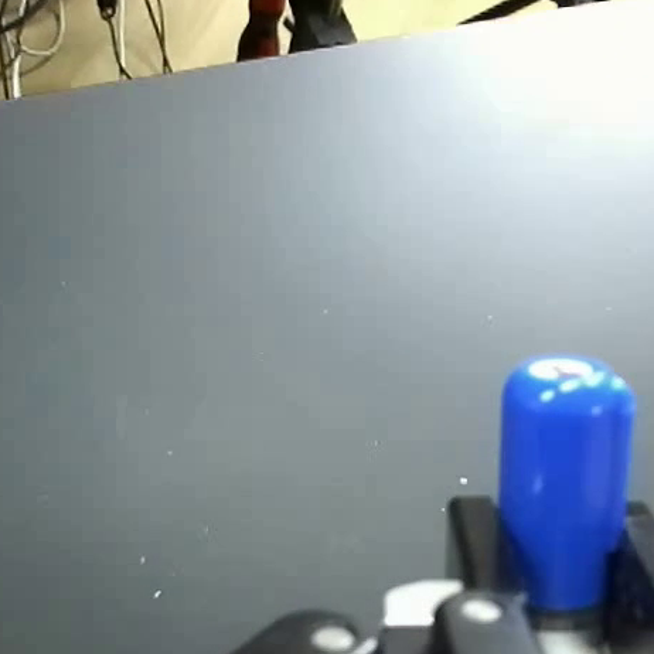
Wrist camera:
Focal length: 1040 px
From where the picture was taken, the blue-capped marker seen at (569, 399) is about 14.9 cm away.
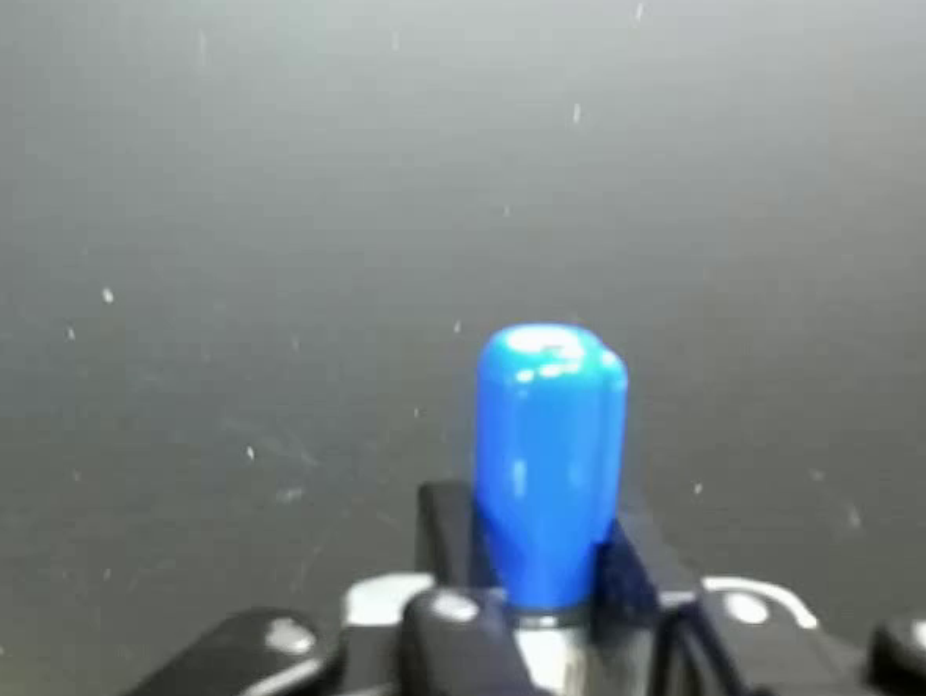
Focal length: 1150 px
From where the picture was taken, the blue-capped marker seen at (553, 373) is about 14.7 cm away.
